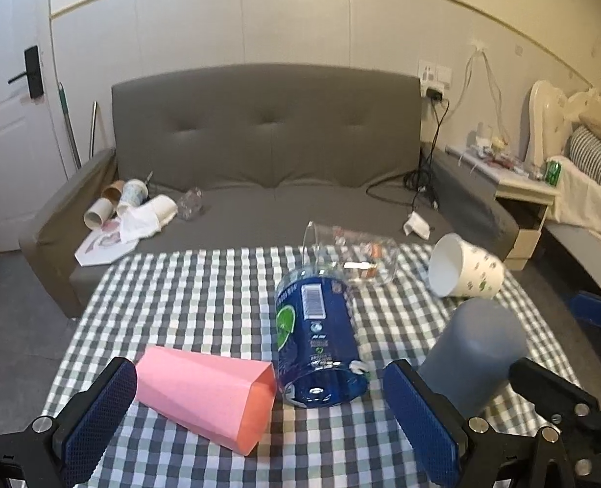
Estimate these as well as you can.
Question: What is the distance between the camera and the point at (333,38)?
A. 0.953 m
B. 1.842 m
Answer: A

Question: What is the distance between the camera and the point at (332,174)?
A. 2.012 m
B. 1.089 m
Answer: B

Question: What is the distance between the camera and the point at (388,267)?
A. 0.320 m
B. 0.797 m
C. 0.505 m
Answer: A

